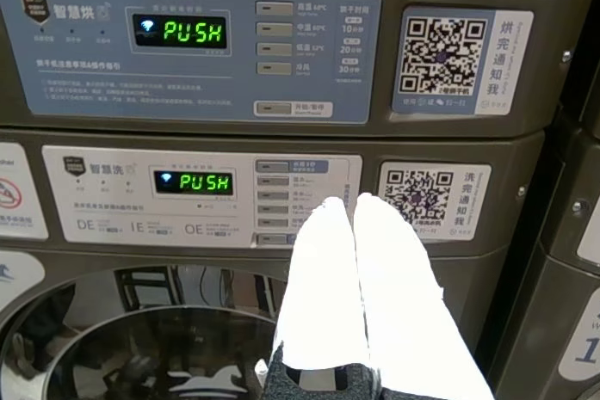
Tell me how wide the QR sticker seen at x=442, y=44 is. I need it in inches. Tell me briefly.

Probably around 2.5 inches.

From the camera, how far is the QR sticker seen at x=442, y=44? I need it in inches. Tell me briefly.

That's 17.3 inches.

